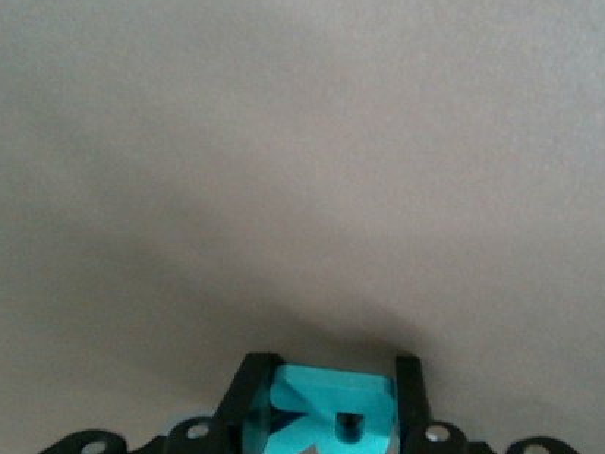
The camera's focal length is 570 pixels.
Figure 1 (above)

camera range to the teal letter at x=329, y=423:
14.7cm
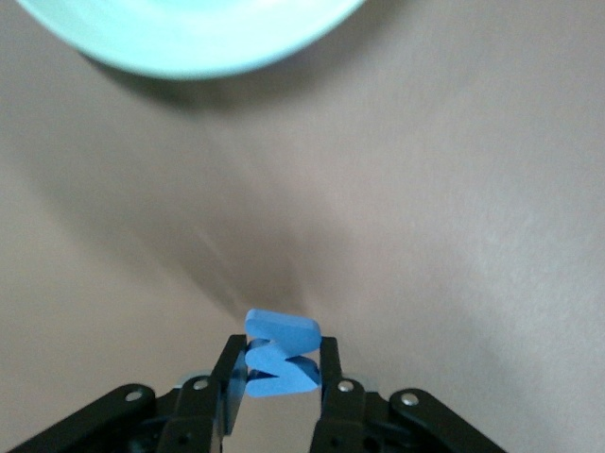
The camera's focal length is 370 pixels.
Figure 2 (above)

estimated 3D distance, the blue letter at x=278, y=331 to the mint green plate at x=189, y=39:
12.7cm
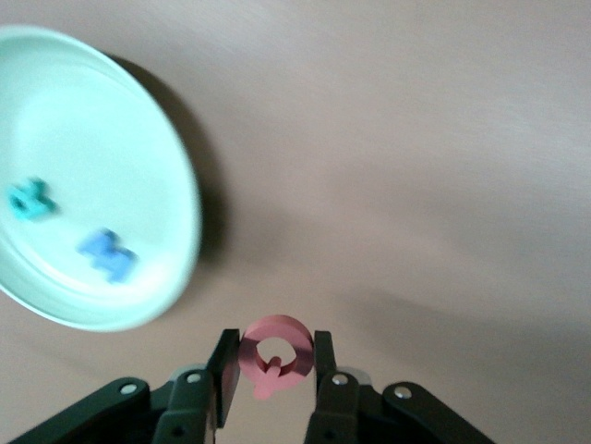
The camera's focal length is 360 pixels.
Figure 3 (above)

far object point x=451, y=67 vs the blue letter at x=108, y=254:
The blue letter at x=108, y=254
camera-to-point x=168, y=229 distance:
24.9cm
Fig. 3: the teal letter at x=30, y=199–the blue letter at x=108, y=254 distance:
6.8cm
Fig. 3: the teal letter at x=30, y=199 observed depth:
25.6cm
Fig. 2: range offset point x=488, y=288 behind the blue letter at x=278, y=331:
2.9cm
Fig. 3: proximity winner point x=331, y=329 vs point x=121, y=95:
Point x=121, y=95
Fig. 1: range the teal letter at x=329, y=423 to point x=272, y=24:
10.0cm
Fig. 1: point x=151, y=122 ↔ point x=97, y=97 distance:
1.5cm
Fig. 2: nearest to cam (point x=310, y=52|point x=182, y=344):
Point x=310, y=52
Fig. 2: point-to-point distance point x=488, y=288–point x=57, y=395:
25.7cm
